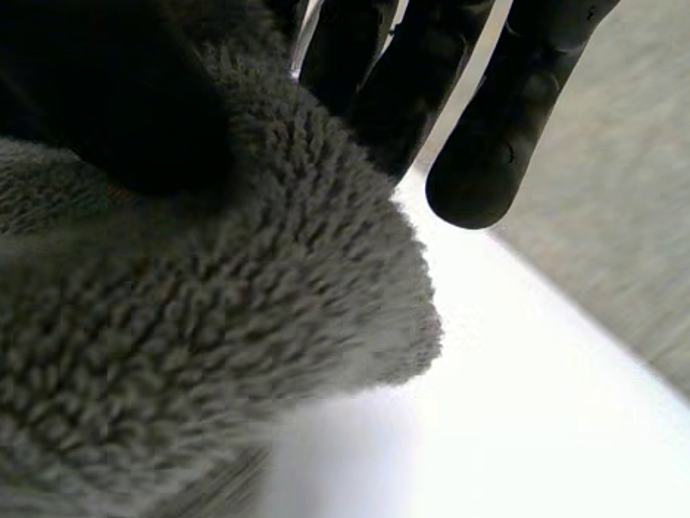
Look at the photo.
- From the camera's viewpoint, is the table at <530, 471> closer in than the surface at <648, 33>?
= yes
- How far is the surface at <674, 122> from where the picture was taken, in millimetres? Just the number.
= 492
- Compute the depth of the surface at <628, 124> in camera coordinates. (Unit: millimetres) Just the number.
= 514
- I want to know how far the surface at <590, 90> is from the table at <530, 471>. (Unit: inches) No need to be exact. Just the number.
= 15
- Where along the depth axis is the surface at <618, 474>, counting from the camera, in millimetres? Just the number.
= 315
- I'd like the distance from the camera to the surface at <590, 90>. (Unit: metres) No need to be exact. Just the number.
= 0.54
